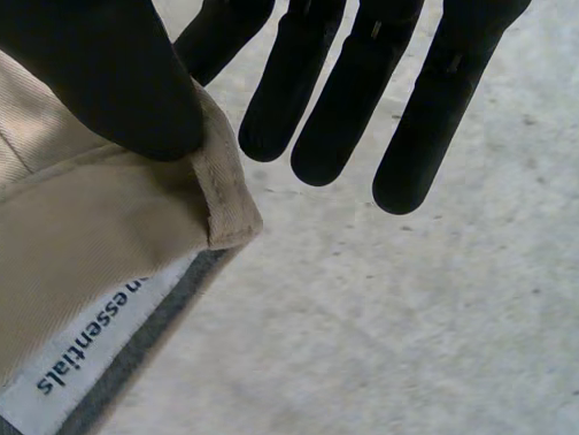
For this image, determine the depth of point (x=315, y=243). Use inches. 22.3 inches.
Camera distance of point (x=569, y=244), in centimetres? 56.0 centimetres.
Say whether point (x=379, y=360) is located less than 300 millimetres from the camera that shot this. No.
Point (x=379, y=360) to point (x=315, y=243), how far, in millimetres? 167 millimetres.
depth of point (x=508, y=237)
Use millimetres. 559 millimetres.
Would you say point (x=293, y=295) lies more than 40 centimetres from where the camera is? Yes.
